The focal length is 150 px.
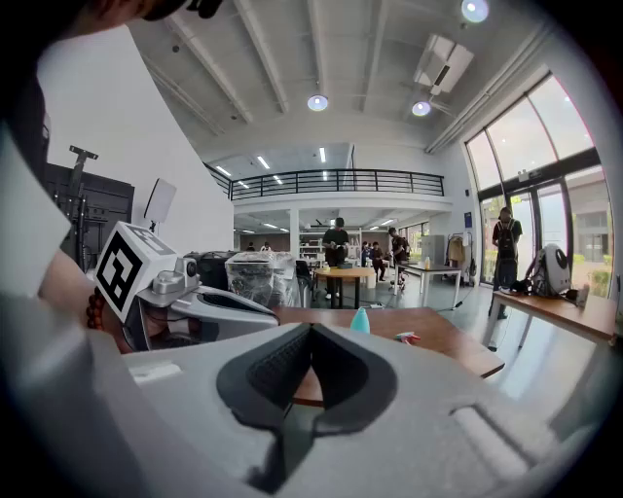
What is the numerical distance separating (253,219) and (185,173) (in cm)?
345.6

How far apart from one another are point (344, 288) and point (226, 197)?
10.518 ft

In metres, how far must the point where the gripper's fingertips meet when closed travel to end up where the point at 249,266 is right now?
0.989

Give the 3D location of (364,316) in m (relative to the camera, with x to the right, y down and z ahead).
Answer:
(0.186, 0.243, 0.491)

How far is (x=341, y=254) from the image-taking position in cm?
249.0

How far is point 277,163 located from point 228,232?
389.5 cm

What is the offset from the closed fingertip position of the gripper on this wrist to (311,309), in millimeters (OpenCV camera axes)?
(0, 292, 703)

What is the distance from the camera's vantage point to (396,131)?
3.602 metres

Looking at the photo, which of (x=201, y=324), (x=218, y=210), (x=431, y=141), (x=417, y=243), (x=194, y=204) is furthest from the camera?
(x=417, y=243)

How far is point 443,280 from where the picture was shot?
11.481 feet

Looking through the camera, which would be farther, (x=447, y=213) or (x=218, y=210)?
(x=447, y=213)

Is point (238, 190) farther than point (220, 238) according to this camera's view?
Yes

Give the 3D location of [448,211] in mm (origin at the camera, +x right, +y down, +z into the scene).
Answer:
(4184, -1189, 3540)

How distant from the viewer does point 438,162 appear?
362.6 cm

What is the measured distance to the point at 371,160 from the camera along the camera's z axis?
4.033 meters

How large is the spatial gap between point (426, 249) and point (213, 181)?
6.033 metres

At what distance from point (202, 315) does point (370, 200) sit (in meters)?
4.292

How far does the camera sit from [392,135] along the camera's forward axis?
3.658m

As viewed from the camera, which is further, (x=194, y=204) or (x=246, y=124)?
(x=246, y=124)

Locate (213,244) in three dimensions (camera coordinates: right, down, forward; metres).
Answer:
(-1.539, -0.080, 2.025)

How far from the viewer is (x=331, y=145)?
4214 mm

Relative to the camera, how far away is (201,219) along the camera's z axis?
175.1cm

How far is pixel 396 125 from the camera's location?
3547mm

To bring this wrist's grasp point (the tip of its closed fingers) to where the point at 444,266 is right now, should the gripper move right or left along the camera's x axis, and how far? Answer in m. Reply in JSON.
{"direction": "right", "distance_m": 2.233}

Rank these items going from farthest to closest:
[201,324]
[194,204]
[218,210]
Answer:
[218,210] → [194,204] → [201,324]

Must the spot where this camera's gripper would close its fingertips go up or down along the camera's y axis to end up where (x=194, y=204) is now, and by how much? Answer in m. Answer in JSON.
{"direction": "up", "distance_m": 0.653}

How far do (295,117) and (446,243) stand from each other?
6.275 metres
